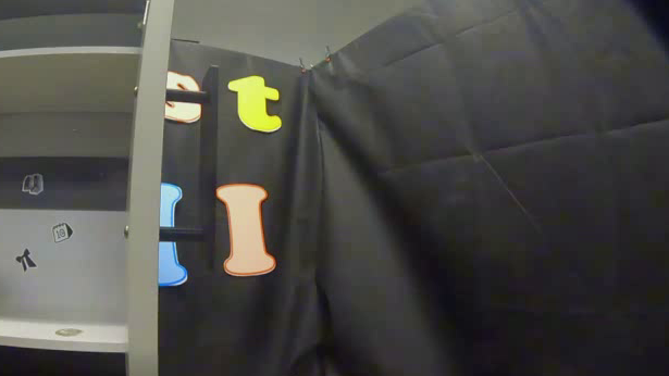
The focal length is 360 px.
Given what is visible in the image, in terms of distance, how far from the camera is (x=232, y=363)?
0.886 meters

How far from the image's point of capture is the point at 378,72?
1.131 metres

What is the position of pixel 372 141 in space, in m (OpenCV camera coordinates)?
(0.129, -0.166, 1.111)

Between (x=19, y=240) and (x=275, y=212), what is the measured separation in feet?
2.516

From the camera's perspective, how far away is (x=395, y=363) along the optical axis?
33.93 inches

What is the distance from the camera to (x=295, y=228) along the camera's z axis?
1.142 m

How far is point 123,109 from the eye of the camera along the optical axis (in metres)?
0.603

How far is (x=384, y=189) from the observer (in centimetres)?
104.5

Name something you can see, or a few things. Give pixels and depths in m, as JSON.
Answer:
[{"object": "small flat disc", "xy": [69, 333], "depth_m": 0.306}]

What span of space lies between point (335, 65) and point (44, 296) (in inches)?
50.49

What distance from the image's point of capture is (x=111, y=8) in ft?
1.536

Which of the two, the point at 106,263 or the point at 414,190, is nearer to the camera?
the point at 106,263

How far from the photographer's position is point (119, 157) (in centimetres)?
59.5

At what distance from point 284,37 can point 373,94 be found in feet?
2.209

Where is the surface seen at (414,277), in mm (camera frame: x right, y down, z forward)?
(233, 257, 912)

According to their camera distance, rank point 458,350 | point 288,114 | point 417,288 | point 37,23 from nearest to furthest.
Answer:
point 37,23, point 458,350, point 417,288, point 288,114

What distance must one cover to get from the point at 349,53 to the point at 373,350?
1.139m

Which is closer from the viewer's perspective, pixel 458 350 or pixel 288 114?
pixel 458 350
